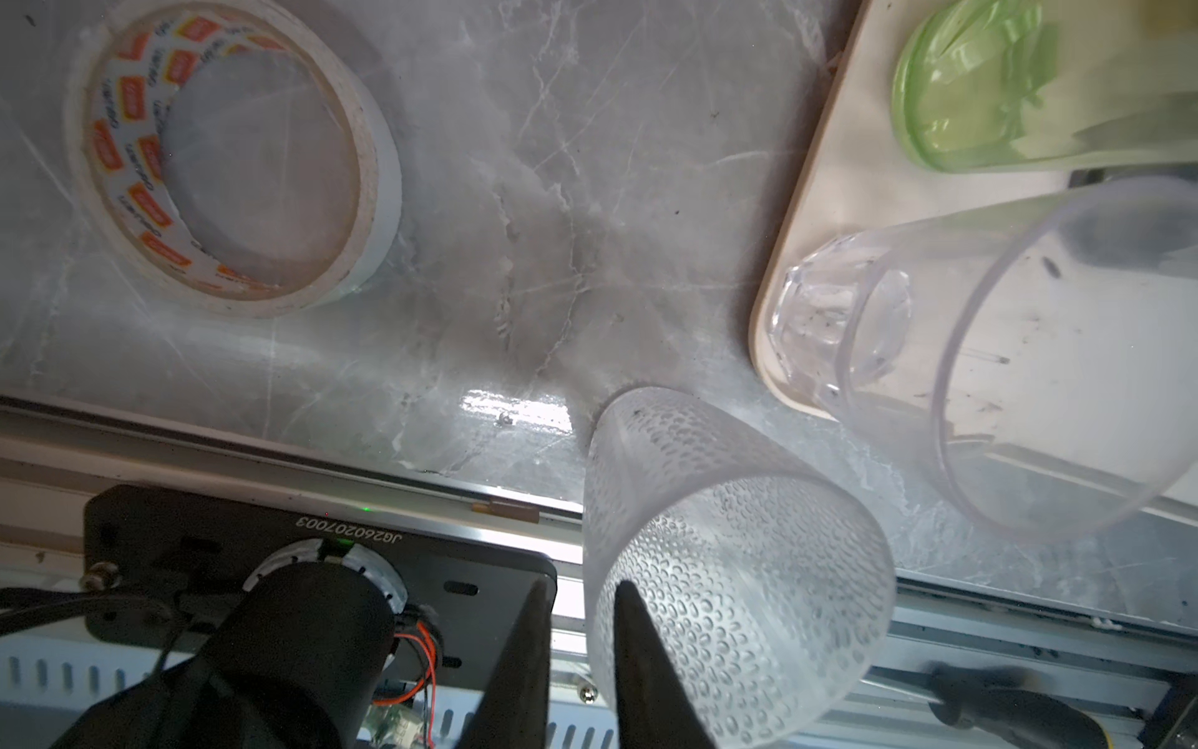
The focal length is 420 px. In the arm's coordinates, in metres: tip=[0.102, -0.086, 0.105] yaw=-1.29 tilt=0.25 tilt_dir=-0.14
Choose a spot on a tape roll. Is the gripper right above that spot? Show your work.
Tape roll: at (156, 40)
Where the gripper would land: (557, 432)
Offset right in the image ~ -0.122 m
Offset up in the image ~ 0.133 m
Image right, in the arm's axes = (cos(yaw), sin(yaw)) = (cos(-1.29), sin(-1.29)) = (0.277, -0.961)
Image up, in the arm's axes = (-sin(yaw), cos(yaw)) = (0.961, 0.277)
Move = offset right * image right + offset up * image up = -0.122 * (0.277, -0.961) + 0.133 * (0.961, 0.277) = (0.094, 0.154) m
Target = tip + move = (0.102, -0.086) + (0.094, 0.154) = (0.196, 0.068) m
Distance to move = sqrt(0.094**2 + 0.154**2) = 0.180 m
Lined up (within 0.02 m)? 0.180 >= 0.02, so no
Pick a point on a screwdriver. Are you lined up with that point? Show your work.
Screwdriver: at (1029, 719)
Where the gripper would land: (557, 432)
Offset right in the image ~ 0.263 m
Offset up in the image ~ -0.163 m
Image right, in the arm's axes = (cos(yaw), sin(yaw)) = (cos(-1.29), sin(-1.29)) = (0.277, -0.961)
Image up, in the arm's axes = (-sin(yaw), cos(yaw)) = (0.961, 0.277)
Move = offset right * image right + offset up * image up = 0.263 * (0.277, -0.961) + (-0.163) * (0.961, 0.277) = (-0.084, -0.298) m
Target = tip + move = (0.102, -0.086) + (-0.084, -0.298) = (0.018, -0.384) m
Distance to move = sqrt((-0.084)**2 + (-0.298)**2) = 0.310 m
Lined up (within 0.02 m)? 0.310 >= 0.02, so no
